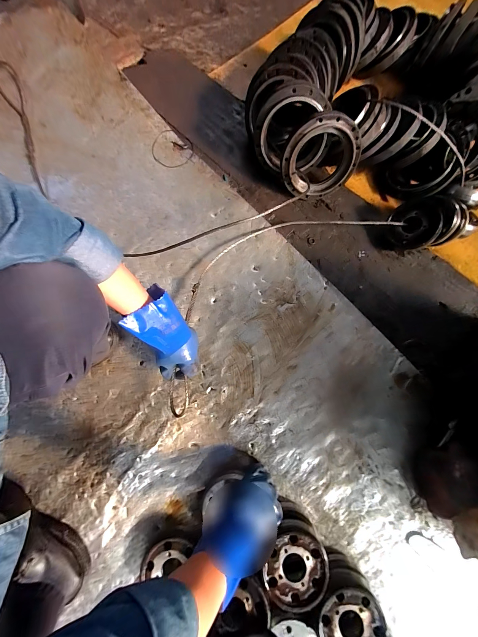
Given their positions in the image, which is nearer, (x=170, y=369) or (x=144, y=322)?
(x=144, y=322)

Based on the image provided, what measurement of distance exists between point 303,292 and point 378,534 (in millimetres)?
539

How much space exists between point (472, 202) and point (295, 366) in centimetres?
64.6

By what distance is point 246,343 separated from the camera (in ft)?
1.941

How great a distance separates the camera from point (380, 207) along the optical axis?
0.696 m

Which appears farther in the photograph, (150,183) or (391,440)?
(150,183)

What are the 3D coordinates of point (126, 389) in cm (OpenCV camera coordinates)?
(-26.3, 16.4, 57.5)

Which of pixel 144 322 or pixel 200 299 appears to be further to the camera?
pixel 200 299

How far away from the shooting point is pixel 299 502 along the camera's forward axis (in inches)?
21.07

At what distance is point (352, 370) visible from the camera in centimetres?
57.6

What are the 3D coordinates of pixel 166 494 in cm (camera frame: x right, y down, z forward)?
(-15.7, 38.4, 54.1)

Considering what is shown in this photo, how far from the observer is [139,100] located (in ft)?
2.225

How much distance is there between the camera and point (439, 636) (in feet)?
1.574

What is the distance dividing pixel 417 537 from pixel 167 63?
4.851 ft

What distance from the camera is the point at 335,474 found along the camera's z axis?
0.535 metres

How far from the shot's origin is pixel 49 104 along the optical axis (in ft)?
2.239

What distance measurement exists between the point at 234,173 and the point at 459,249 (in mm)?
688

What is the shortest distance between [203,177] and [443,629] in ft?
3.706

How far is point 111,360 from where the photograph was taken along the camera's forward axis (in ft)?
1.922

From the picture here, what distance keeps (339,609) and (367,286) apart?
2.115 ft

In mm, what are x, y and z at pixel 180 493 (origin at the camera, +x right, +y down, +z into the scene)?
(-129, 383, 543)
